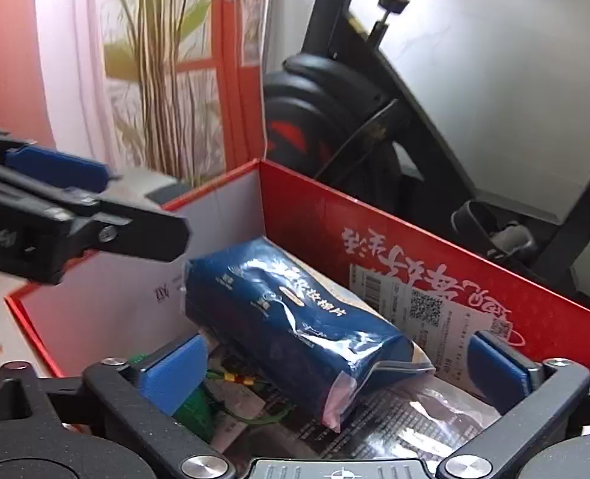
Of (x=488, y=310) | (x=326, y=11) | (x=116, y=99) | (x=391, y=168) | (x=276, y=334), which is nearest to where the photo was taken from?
(x=276, y=334)

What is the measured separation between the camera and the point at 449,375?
30.9 cm

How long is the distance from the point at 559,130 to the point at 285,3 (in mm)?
752

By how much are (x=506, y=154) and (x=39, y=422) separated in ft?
3.45

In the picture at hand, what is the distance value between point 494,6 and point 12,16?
2.913 ft

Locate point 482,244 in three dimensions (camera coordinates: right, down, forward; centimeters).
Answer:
(25.3, 0.8, 56.8)

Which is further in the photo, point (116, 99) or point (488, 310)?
point (116, 99)

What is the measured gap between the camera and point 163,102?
626 millimetres

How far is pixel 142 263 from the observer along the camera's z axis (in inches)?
11.68

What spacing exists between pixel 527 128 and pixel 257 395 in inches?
35.14

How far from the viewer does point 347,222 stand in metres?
0.32

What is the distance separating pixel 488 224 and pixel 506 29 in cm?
48.3

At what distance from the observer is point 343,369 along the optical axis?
8.35 inches

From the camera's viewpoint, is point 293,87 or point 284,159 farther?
point 284,159

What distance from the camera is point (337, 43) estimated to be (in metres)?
0.78

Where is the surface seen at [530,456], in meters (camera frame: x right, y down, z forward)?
(0.040, 0.039, 0.064)

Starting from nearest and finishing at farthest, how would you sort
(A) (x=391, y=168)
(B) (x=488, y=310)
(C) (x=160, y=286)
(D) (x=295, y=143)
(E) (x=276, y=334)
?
(E) (x=276, y=334) → (B) (x=488, y=310) → (C) (x=160, y=286) → (A) (x=391, y=168) → (D) (x=295, y=143)

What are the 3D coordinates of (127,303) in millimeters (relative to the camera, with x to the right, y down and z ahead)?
(-117, 44, 294)

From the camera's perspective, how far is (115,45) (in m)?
0.52

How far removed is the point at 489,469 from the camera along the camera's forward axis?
5.8 centimetres

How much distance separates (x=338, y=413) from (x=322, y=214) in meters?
0.16

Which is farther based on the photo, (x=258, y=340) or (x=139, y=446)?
(x=258, y=340)

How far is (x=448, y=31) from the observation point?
894 mm
